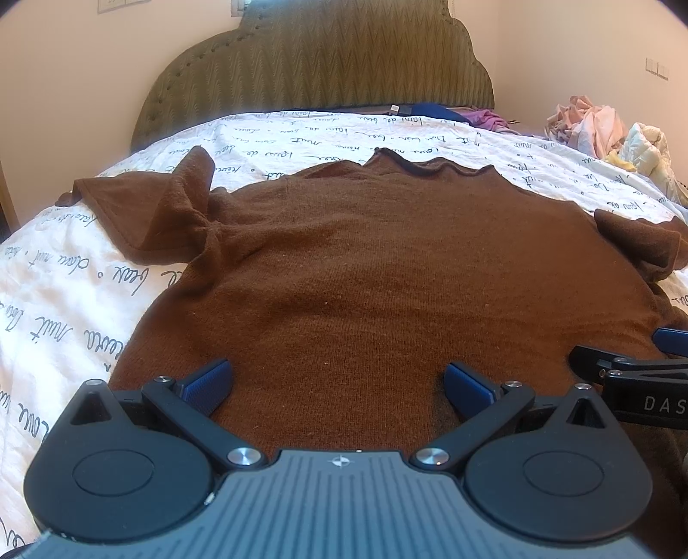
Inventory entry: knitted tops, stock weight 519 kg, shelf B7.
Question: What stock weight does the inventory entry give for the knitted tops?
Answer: The entry gives a stock weight of 519 kg.

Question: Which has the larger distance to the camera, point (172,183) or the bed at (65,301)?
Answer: point (172,183)

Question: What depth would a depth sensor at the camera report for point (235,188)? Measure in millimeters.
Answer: 309 mm

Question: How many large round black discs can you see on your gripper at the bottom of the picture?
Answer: Two.

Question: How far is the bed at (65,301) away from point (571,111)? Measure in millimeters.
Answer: 1306 mm

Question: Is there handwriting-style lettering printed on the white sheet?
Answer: Yes, the white sheet is covered with dark handwriting-style lettering.

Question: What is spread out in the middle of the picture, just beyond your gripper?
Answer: It is a brown garment with long sleeves.

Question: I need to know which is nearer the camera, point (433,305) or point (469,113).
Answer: point (433,305)

